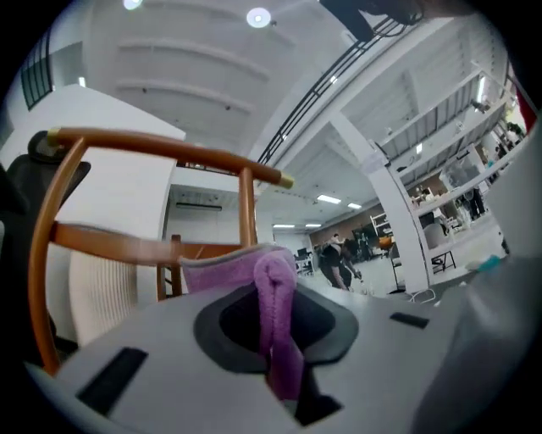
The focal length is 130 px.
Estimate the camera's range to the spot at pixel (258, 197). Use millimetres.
Maybe 3300 millimetres.
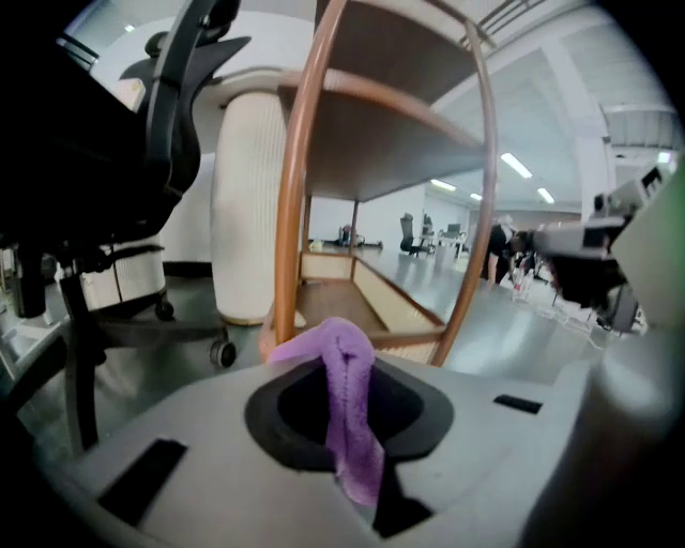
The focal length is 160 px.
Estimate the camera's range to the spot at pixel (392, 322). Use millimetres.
Maybe 422 millimetres.
